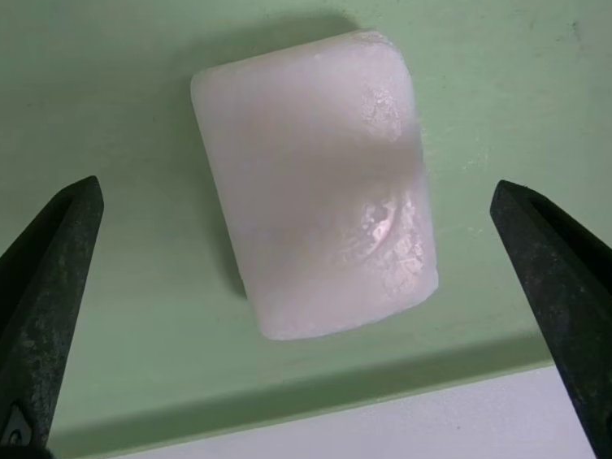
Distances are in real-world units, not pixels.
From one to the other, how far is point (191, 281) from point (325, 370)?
0.062 metres

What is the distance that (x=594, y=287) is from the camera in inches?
3.60

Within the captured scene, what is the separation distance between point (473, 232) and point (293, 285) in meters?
0.073

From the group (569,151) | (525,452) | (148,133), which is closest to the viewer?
(148,133)

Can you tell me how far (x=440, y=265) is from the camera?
0.194 meters

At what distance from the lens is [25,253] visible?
0.294 ft

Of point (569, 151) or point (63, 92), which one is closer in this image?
point (63, 92)

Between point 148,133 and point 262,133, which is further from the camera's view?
point 148,133

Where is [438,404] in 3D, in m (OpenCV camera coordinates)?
(0.052, 0.070, 0.217)

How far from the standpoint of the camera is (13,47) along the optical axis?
0.487 ft

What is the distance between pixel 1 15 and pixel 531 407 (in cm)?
24.0

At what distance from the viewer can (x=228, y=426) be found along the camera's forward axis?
200 mm

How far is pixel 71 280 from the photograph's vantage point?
99mm

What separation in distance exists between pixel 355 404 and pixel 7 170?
14.9cm

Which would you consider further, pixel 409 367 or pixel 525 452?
pixel 525 452

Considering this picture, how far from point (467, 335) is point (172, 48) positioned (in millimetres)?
148

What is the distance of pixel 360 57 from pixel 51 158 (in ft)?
0.331

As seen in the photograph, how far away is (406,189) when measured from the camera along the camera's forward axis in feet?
0.505

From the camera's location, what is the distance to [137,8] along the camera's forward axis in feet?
0.494

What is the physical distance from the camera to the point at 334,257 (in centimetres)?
15.7

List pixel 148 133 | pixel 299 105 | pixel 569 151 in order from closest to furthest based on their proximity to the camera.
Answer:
pixel 299 105 → pixel 148 133 → pixel 569 151

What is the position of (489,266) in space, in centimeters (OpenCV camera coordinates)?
(6.6, 1.3, 19.8)

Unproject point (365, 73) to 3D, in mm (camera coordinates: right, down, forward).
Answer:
(16, -42, 141)
